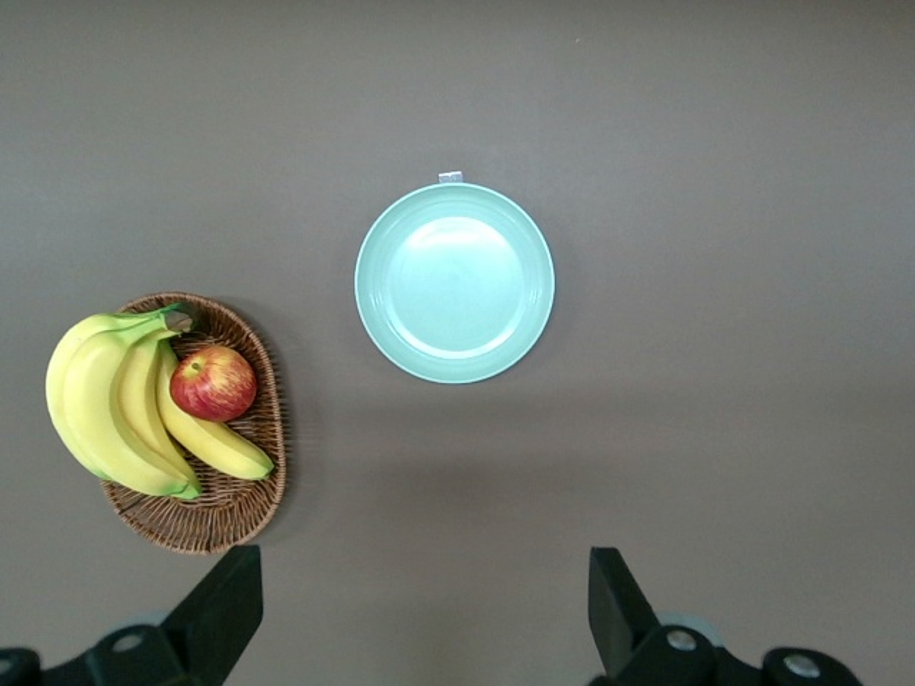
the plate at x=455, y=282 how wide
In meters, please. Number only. 0.197
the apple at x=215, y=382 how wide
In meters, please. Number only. 0.074
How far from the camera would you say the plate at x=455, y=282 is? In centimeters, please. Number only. 56.3
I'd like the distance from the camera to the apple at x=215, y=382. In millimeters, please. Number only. 525
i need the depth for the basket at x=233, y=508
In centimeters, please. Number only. 60.0
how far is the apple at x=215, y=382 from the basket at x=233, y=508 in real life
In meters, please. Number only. 0.160
